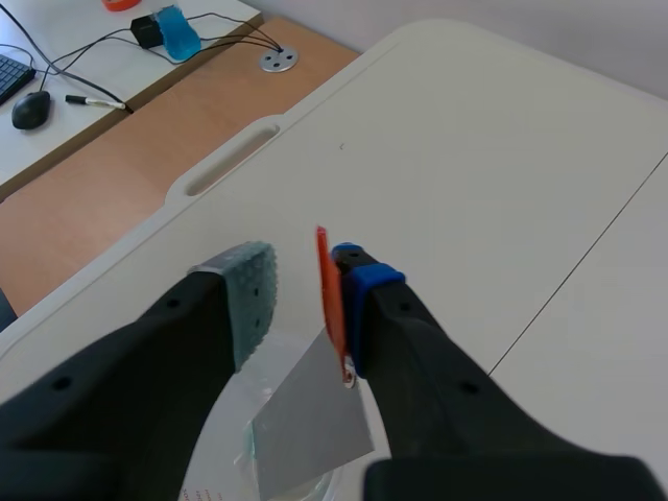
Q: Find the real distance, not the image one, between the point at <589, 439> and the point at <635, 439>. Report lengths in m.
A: 0.024 m.
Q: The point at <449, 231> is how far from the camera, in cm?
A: 29.8 cm.
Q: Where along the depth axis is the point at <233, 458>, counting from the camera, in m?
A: 0.239 m.
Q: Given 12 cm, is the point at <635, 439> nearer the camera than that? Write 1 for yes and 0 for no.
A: 0
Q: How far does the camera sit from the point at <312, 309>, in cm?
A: 28.2 cm.
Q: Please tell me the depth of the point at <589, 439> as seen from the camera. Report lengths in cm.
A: 22.1 cm.
